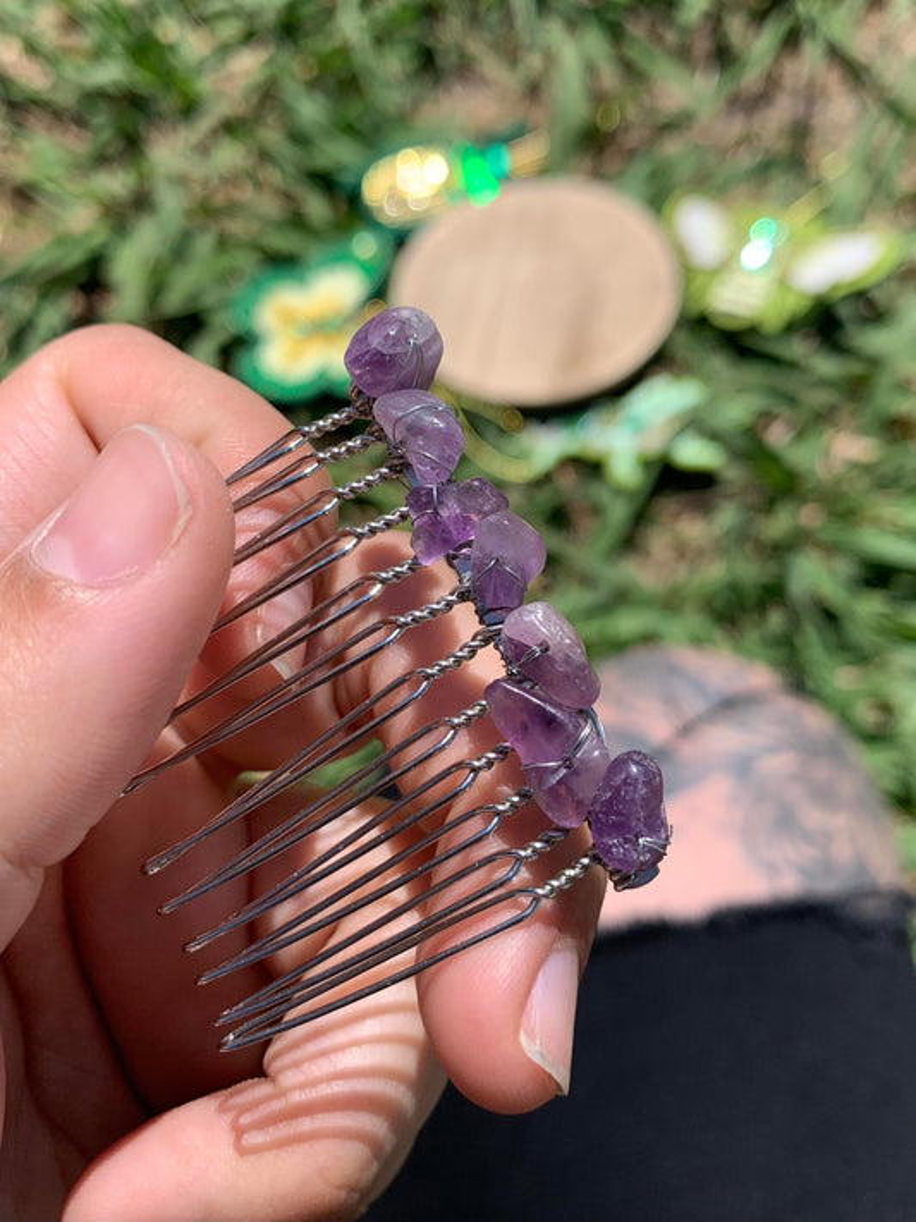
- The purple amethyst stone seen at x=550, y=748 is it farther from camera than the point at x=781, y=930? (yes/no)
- No
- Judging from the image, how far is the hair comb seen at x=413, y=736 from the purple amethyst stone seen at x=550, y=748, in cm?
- 1.4 centimetres
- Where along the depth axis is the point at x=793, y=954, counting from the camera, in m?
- 0.254 metres
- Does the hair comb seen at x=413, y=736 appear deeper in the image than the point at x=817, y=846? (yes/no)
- No
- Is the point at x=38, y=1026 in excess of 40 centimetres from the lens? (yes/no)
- No
